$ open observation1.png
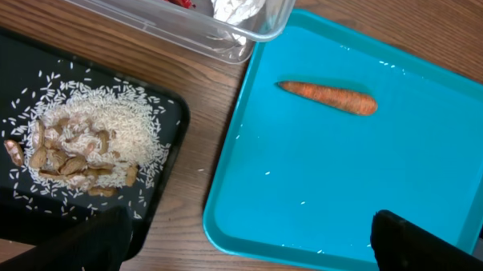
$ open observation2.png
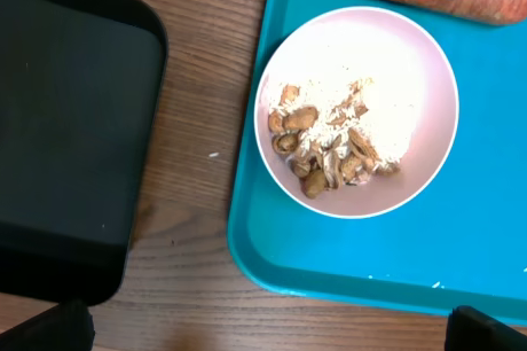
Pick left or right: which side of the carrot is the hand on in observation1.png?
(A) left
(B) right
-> (A) left
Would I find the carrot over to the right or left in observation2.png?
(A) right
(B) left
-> (A) right
